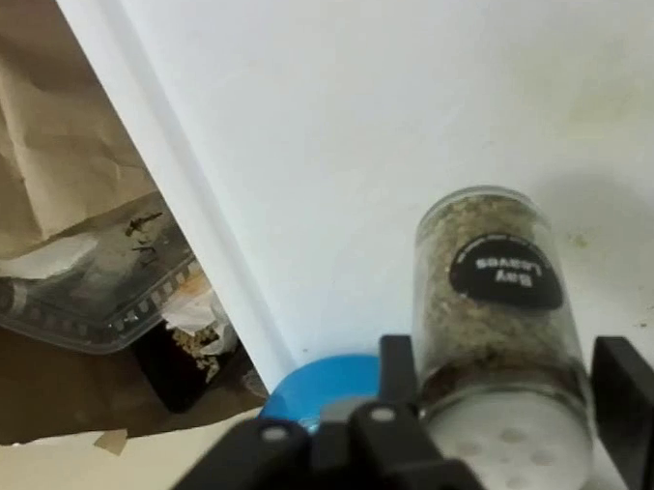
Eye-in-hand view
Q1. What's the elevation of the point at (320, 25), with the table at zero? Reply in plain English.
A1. It's 0.0cm up.

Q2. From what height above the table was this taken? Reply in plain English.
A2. It's 24.2cm up.

